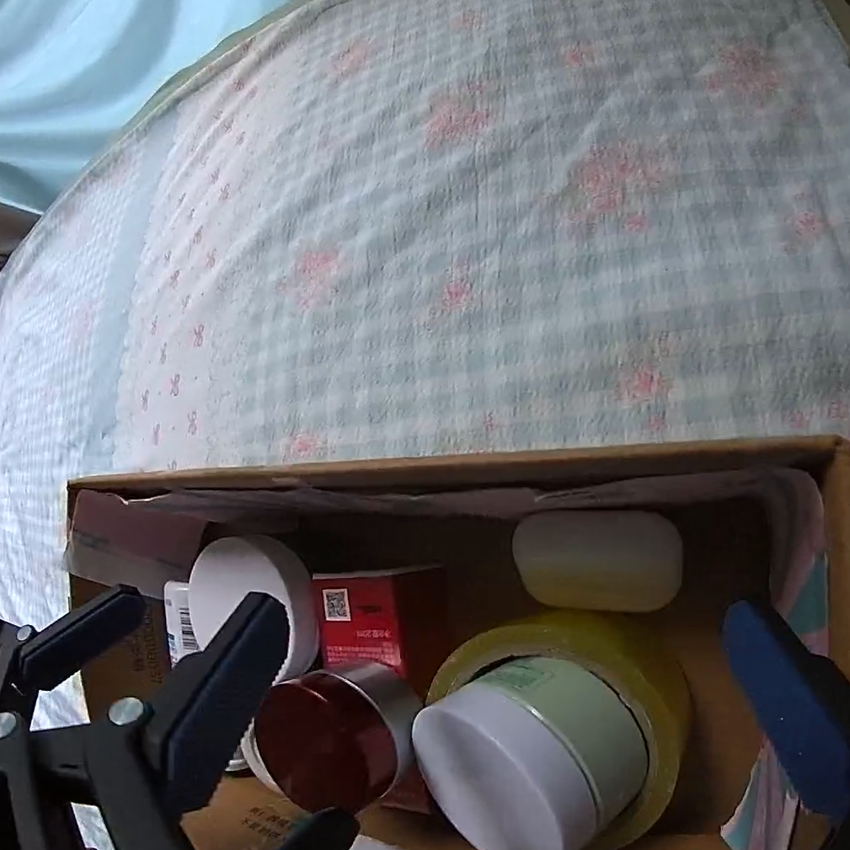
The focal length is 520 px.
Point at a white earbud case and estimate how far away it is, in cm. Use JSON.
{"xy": [599, 558], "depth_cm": 16.7}
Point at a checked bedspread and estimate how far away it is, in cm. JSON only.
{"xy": [502, 215], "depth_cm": 23.2}
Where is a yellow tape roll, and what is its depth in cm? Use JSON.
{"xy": [667, 708], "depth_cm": 14.0}
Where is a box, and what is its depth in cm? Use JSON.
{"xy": [843, 535], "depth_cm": 8.3}
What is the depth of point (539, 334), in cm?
21.7
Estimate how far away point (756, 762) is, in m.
0.149
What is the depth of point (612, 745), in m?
0.130
